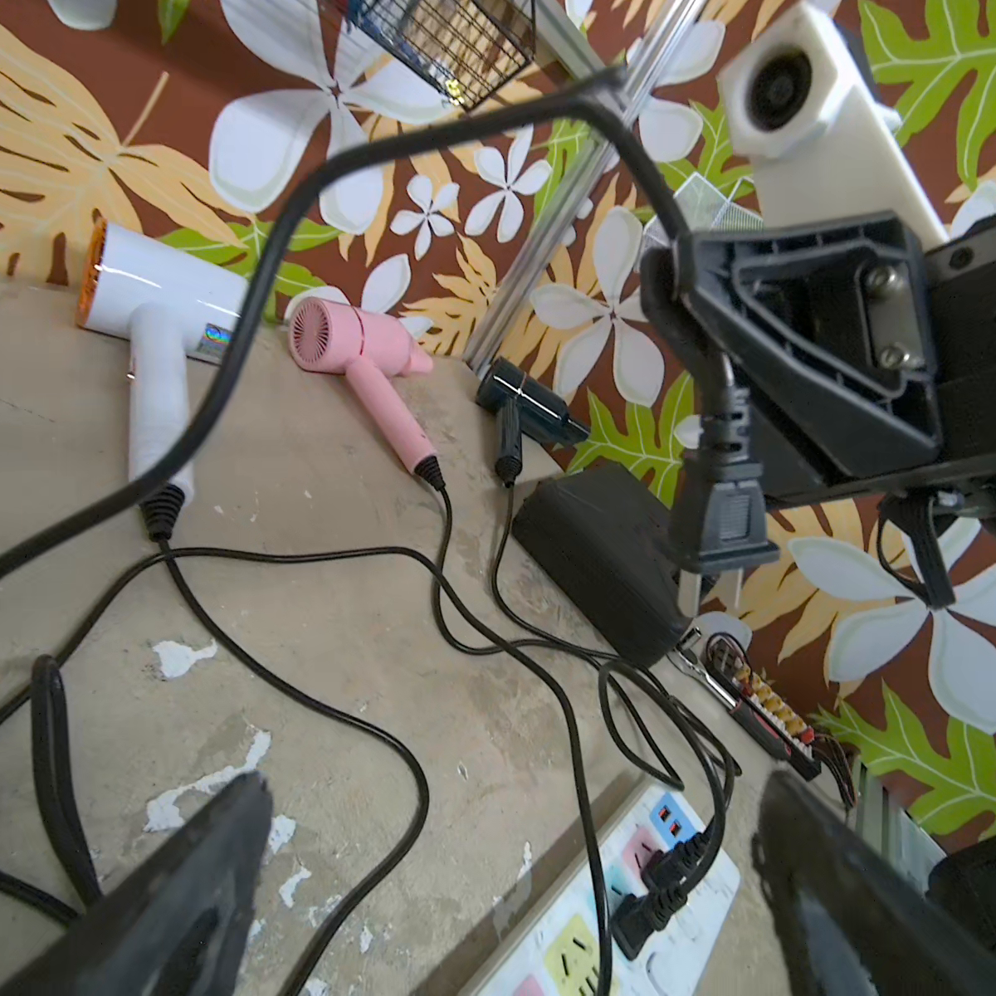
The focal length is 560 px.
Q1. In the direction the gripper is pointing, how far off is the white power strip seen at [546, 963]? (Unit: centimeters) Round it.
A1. 7cm.

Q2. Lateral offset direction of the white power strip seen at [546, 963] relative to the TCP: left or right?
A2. Right.

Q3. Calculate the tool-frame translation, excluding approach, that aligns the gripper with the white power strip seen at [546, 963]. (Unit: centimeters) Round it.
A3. 1cm to the right, 21cm down.

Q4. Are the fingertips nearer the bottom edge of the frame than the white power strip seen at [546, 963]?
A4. No.

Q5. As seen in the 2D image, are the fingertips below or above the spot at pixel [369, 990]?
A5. Above.

